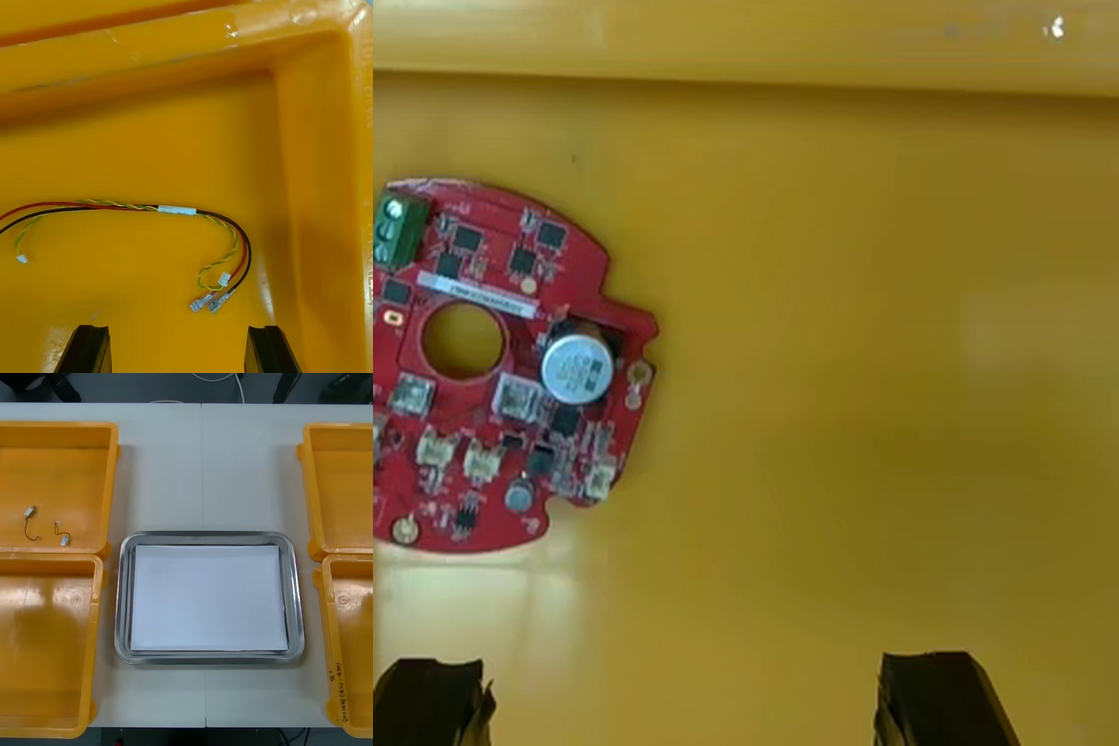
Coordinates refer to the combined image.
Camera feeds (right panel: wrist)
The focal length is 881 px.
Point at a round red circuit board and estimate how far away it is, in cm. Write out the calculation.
Position in the image: (458, 362)
Endpoints: (408, 543), (496, 190)
Size in the image = sqrt((496 - 408)^2 + (543 - 190)^2) = 364 px
Real size: about 9.0 cm
Depth = focal length * real size / size in the image = 881 * 9.0 / 364 = 21.8 cm
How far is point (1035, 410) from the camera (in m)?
0.225
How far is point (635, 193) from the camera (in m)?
0.204
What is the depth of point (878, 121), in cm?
20.0
